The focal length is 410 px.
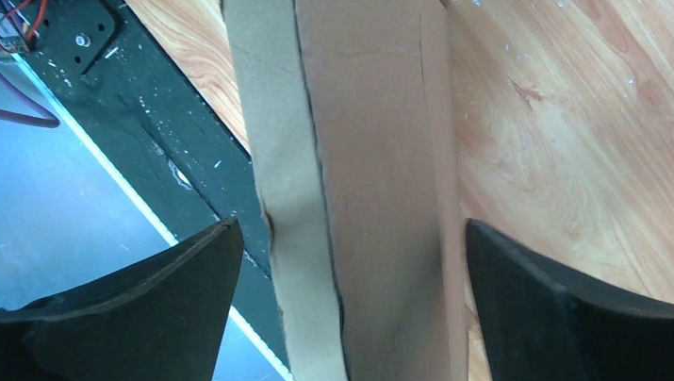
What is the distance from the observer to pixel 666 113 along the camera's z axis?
0.828ft

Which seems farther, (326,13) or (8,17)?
(8,17)

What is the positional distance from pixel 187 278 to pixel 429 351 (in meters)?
0.083

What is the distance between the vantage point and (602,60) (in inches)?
9.98

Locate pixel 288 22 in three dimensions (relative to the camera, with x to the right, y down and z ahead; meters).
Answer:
(-0.014, -0.049, 0.116)

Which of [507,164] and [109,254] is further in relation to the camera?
[109,254]

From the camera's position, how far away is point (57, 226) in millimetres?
437

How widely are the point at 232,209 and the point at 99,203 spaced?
14.8cm

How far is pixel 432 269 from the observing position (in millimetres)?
130

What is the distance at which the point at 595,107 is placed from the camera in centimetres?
26.3

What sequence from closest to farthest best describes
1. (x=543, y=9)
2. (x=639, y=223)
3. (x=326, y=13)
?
(x=326, y=13) < (x=543, y=9) < (x=639, y=223)

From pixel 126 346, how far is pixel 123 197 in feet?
1.191

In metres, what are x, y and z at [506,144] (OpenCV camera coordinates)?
(0.124, -0.033, 0.288)

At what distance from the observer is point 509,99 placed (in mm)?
278

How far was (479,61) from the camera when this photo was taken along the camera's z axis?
0.276m

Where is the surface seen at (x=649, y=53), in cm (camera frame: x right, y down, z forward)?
(19.9, -8.8, 24.5)

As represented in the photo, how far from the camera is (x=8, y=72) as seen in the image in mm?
392

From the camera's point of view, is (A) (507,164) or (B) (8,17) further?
(B) (8,17)

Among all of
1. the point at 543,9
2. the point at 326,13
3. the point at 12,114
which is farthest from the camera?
the point at 12,114

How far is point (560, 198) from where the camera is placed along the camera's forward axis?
289 millimetres

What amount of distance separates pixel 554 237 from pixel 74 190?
445mm

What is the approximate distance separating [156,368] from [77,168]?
1.272ft

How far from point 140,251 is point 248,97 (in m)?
0.341
